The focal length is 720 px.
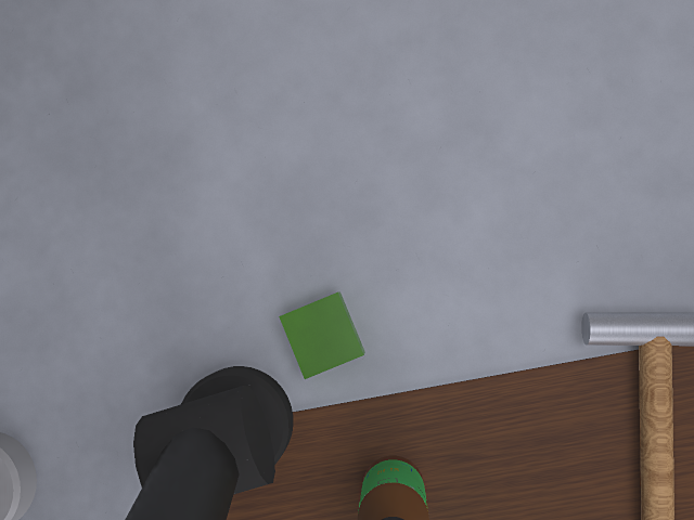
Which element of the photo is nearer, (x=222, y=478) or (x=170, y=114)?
(x=222, y=478)

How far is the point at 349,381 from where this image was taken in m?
0.613

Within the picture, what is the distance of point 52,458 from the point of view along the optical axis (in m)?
0.628

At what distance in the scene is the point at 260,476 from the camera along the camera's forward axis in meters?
0.477

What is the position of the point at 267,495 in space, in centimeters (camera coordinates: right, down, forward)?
(-6.8, 20.1, 61.3)

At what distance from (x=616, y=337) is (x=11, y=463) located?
507 mm

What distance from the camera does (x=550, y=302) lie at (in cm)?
60.4

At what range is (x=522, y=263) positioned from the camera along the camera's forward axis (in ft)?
1.992

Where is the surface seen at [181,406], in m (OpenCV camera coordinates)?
(-0.116, 0.103, 0.503)

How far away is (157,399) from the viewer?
623 mm

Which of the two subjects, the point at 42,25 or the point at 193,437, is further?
the point at 42,25

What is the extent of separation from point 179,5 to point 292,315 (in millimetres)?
293

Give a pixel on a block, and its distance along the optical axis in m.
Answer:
[322, 335], 0.589 m

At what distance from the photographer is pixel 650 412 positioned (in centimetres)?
57.2

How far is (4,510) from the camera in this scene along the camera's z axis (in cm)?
59.3

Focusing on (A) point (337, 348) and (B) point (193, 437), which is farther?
(A) point (337, 348)

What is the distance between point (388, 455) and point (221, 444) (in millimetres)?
188

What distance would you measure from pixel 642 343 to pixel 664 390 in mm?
40
